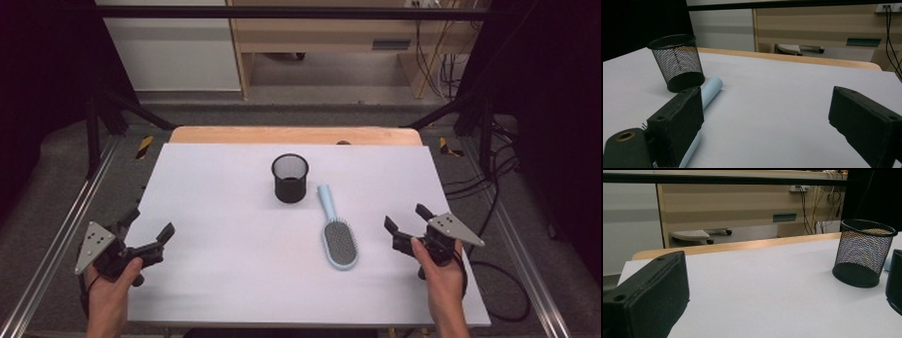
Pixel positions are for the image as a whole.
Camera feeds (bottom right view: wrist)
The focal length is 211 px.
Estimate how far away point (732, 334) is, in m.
0.25
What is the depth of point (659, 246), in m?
1.38
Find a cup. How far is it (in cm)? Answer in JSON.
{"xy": [863, 254], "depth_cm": 34.0}
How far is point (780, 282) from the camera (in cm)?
36.0
